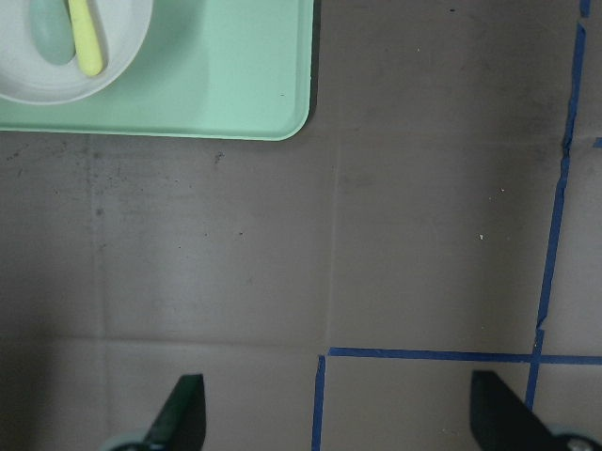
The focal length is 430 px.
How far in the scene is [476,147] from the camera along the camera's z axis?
44.3 cm

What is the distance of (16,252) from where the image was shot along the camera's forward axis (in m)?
0.465

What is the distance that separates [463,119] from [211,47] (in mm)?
261

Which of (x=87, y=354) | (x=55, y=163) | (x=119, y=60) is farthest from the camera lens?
(x=87, y=354)

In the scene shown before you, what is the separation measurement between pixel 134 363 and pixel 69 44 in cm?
34.1

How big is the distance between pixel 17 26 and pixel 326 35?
0.303 m

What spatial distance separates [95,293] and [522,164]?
1.550ft

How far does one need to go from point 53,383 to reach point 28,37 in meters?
0.373

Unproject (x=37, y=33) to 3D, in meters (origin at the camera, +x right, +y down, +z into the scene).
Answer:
(-0.264, -0.186, 0.423)

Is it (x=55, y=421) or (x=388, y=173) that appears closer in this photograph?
(x=388, y=173)

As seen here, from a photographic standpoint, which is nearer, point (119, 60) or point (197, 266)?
point (119, 60)

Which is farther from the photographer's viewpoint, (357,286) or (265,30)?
(357,286)

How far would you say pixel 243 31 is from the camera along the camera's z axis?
1.388 ft

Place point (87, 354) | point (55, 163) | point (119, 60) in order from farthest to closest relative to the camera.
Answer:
point (87, 354)
point (55, 163)
point (119, 60)

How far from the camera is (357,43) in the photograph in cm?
42.6

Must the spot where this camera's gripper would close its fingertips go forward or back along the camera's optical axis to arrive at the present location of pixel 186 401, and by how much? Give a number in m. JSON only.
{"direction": "back", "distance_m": 0.035}

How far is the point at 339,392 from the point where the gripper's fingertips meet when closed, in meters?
0.358

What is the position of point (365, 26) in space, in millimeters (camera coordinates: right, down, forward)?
(57, -191, 423)

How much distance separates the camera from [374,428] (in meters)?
0.500

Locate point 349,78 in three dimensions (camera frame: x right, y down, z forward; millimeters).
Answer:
(42, -143, 432)

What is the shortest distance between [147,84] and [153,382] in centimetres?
32.5

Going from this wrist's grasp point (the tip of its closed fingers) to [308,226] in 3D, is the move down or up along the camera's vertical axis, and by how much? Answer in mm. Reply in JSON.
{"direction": "up", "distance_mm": 55}

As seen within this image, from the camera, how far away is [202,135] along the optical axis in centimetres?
43.5

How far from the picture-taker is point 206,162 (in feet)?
1.465

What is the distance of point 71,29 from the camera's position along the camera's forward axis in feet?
1.386

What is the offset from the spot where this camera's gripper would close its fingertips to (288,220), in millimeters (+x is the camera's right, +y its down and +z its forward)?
(-30, -62, 298)

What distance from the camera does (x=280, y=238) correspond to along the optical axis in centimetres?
46.1
